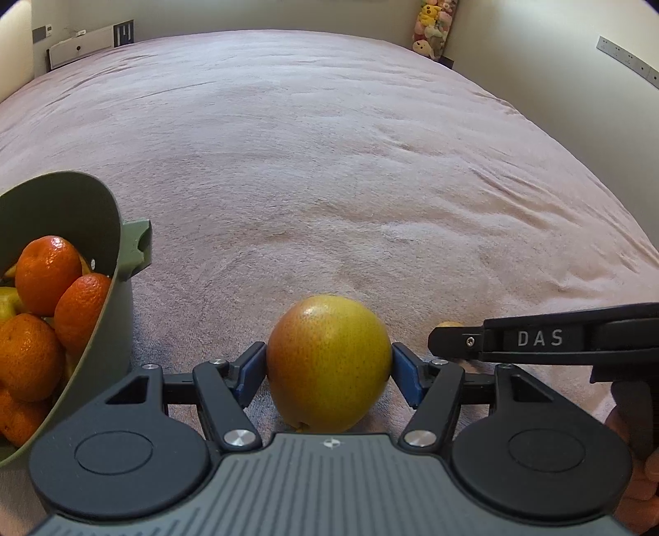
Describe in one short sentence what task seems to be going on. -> A gripper is picking up a piece of fruit next to a container of fruit.
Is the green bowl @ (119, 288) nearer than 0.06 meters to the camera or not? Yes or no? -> No
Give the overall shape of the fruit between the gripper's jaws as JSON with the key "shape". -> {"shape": "round"}
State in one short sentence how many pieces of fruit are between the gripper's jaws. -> There is one piece of fruit between the jaws.
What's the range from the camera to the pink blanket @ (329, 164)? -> Roughly 0.314 meters
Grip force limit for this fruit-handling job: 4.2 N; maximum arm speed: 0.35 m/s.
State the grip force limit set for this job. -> 4.2 N
